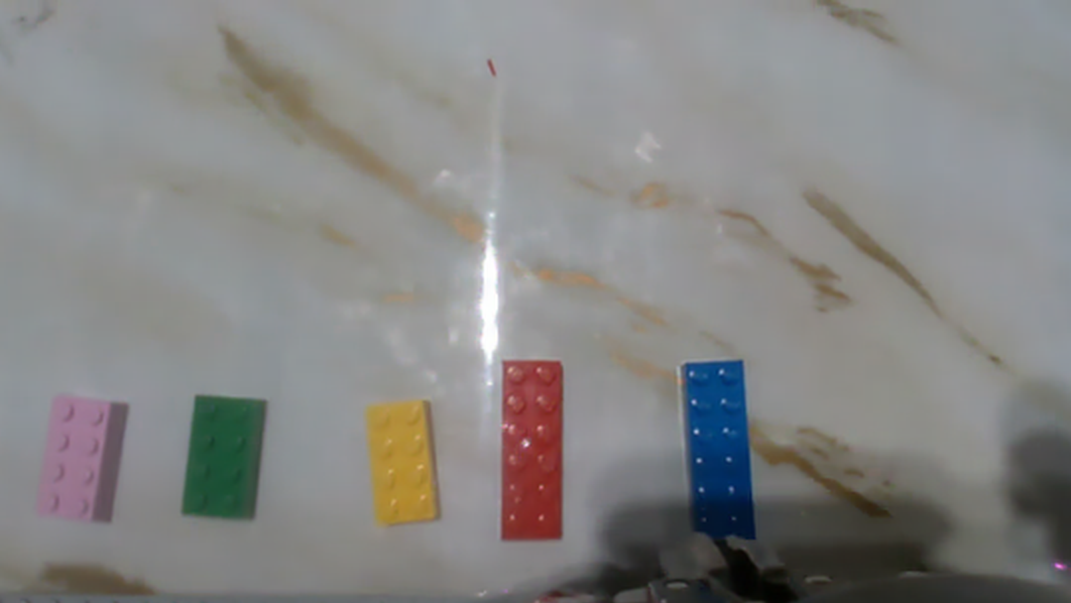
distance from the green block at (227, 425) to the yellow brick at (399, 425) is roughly 4.6 centimeters
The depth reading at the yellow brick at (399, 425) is 24.4 centimeters.
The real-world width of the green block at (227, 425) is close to 1.8 centimeters.
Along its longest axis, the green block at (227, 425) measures 3.1 centimeters.
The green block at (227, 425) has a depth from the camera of 24.2 centimeters.
